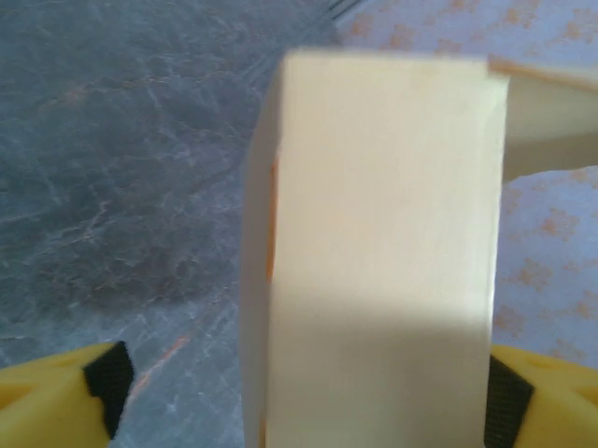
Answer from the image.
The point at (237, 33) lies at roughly 407 mm from the camera.
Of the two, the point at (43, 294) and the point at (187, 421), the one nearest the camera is the point at (43, 294).
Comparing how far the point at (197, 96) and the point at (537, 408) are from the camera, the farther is the point at (197, 96).
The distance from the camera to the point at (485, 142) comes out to 64 mm.
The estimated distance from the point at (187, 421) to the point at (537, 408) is 202 mm.
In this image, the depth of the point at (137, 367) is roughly 205 mm.
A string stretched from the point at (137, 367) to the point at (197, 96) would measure 224 mm.
